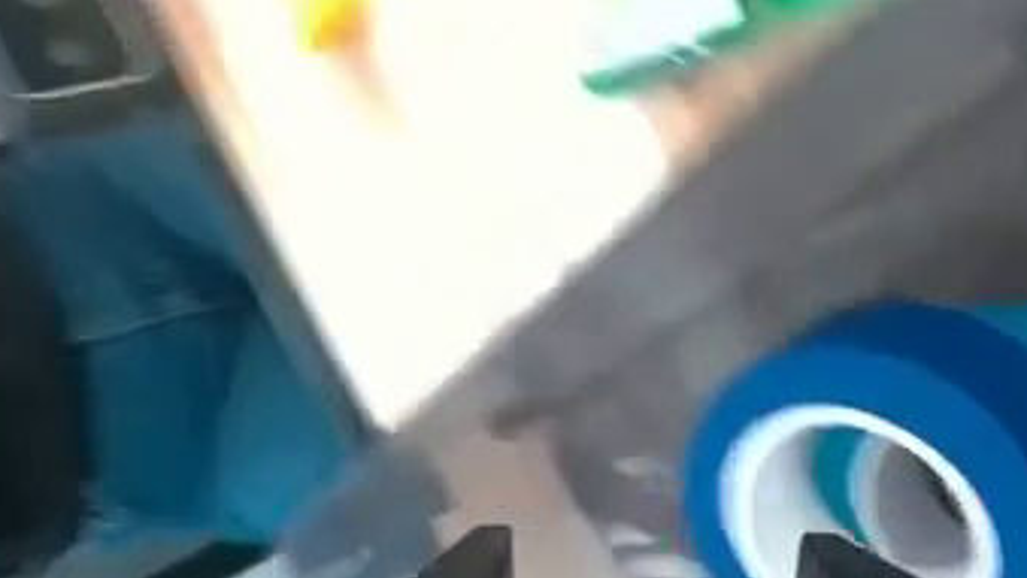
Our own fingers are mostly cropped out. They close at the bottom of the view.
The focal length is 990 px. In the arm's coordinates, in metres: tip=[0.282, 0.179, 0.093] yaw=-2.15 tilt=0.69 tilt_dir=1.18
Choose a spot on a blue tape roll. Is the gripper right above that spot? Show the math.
Blue tape roll: at (910, 376)
Going straight down, the gripper lands at: (841, 413)
Gap right in the image ≈ 0.008 m
Gap up in the image ≈ 0.008 m
Image right, in the arm's axes = (cos(yaw), sin(yaw)) = (cos(-2.15), sin(-2.15)) = (-0.547, -0.837)
Image up, in the arm's axes = (-sin(yaw), cos(yaw)) = (0.837, -0.547)
Move = gap right × image right + gap up × image up = 0.008 × (-0.547, -0.837) + 0.008 × (0.837, -0.547) = (0.002, -0.011) m
New position = tip + move = (0.282, 0.179) + (0.002, -0.011) = (0.284, 0.168) m
Length of the move = √(0.002² + (-0.011)²) = 0.011 m
Lined up (within 0.02 m)? 0.011 < 0.02, so yes
